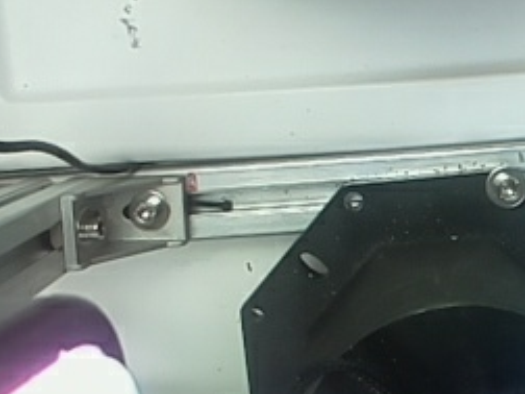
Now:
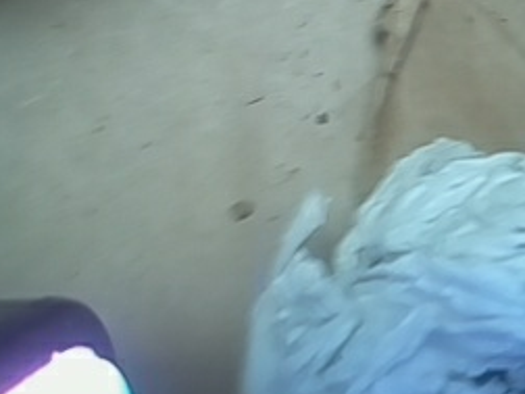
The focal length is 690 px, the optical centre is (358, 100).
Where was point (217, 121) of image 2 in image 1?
out of view
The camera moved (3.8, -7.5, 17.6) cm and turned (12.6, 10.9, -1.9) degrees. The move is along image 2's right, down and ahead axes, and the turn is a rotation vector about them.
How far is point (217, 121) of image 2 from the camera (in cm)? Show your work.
In image 1: out of view, so can't triangulate
Depth ≈ 11.8 cm
